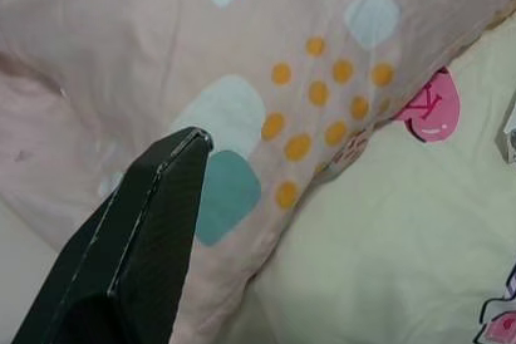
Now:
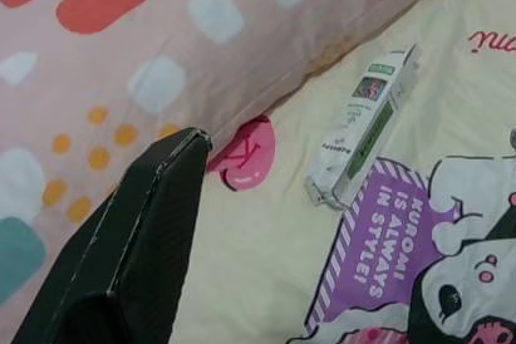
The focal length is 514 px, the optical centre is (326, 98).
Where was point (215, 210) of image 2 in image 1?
[407, 161]
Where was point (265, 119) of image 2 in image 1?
[444, 70]
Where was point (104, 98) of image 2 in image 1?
[322, 28]
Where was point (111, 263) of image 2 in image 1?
on the gripper
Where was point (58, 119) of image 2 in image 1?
[276, 47]
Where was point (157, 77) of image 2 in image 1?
[372, 10]
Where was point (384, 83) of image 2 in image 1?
out of view
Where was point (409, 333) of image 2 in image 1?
out of view
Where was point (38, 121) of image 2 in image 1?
[255, 47]
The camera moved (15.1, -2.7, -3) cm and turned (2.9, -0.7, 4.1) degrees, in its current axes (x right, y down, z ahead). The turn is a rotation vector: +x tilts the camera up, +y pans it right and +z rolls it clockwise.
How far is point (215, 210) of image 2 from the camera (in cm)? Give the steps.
Same point in image 1: (407, 161)
Lens distortion: small
With the camera's turn undone = (407, 161) rotated by (-2.9, 0.7, -4.1) degrees = (419, 181)
Shift in x = 419 - 215 = 204 px
Pixels from centre = 419 - 326 = 93 px
Depth = (focal length * move right - pixels from centre * move ahead) / shift = (514 * 15.1 - 93 * (-3)) / 204 = (7761.4 - (-279)) / 204 = 8040.4 / 204 = 39.4 cm
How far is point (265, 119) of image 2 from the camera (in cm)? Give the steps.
Same point in image 1: (444, 70)
Lens distortion: small
With the camera's turn undone = (444, 70) rotated by (-2.9, 0.7, -4.1) degrees = (449, 87)
Shift in x = 449 - 265 = 184 px
Pixels from centre = 449 - 326 = 123 px
Depth = (focal length * move right - pixels from centre * move ahead) / shift = (514 * 15.1 - 123 * (-3)) / 184 = (7761.4 - (-369)) / 184 = 8130.4 / 184 = 44.2 cm
